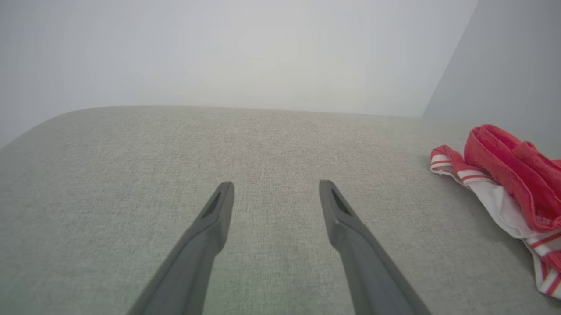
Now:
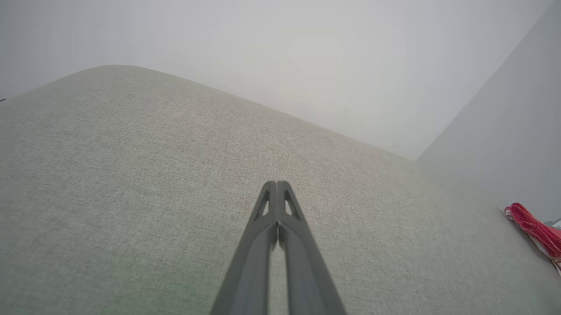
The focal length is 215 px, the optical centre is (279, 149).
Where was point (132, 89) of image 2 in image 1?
[69, 138]
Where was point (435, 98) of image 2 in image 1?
[423, 39]
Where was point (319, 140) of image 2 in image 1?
[298, 129]
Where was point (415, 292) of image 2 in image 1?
[462, 301]
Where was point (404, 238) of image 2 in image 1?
[429, 226]
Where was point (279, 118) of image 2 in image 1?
[247, 117]
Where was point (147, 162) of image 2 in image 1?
[76, 229]
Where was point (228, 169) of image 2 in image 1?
[181, 206]
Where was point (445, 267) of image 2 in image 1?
[492, 249]
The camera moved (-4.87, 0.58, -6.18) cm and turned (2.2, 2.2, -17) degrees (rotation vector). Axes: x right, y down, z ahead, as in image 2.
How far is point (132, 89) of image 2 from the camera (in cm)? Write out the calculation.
Same point in image 1: (69, 138)
Lens distortion: too large to triangulate
Depth by eye ≈ 33.6 cm
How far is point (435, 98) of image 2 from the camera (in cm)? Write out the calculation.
Same point in image 1: (423, 39)
Lens distortion: small
Without the rotation = (423, 39) rotated by (-2.2, -2.2, 17) degrees = (433, 95)
Disparity in y = 95 - 98 = -3 px, too small to triangulate
Depth by eye ≈ 61.7 cm
